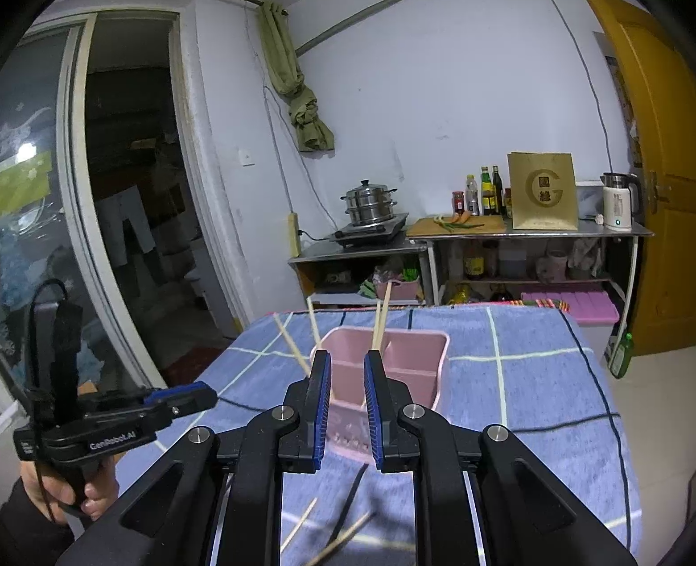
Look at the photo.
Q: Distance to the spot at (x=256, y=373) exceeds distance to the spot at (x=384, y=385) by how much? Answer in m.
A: 0.42 meters
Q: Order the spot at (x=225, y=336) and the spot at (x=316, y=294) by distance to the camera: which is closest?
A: the spot at (x=316, y=294)
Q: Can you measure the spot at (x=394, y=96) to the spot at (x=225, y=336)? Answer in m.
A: 2.14 meters
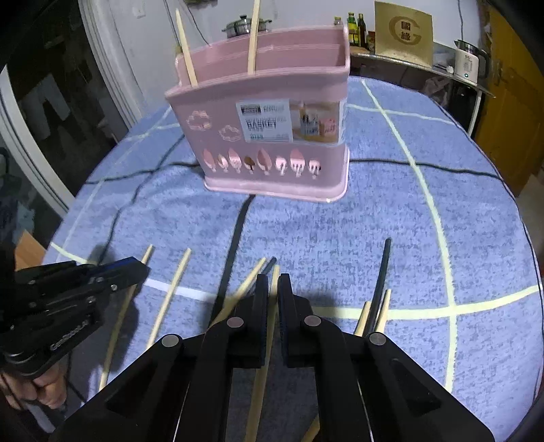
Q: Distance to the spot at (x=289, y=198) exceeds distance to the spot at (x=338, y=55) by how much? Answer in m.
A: 0.07 meters
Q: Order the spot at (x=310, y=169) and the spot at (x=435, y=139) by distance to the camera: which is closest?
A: the spot at (x=310, y=169)
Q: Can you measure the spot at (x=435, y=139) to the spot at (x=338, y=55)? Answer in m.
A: 0.21 meters
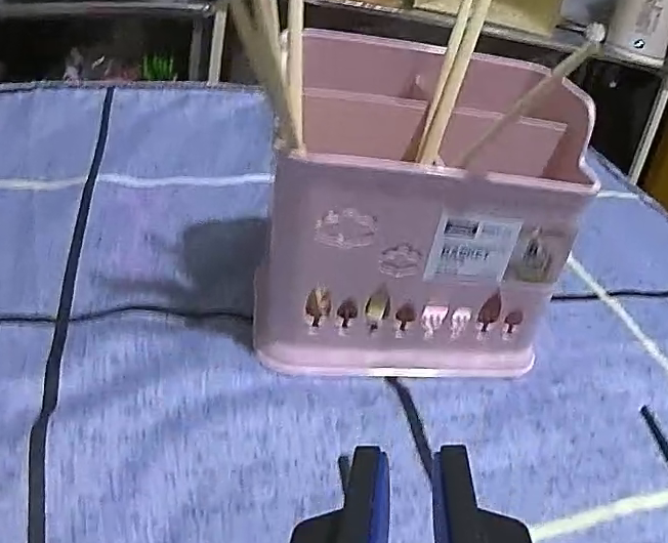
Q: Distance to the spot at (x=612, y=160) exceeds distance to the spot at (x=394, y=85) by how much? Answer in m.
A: 1.21 meters
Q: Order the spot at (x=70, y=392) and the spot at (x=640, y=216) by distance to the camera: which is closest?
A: the spot at (x=70, y=392)
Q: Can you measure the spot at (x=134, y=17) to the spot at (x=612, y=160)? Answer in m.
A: 1.21 meters
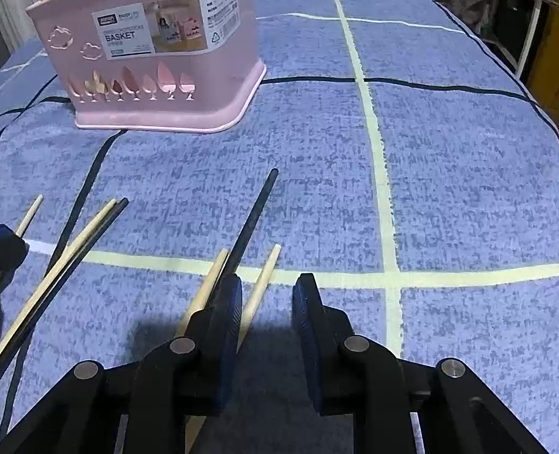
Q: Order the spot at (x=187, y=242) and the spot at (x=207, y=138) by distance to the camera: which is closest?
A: the spot at (x=187, y=242)
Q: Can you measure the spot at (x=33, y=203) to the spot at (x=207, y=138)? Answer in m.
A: 0.13 meters
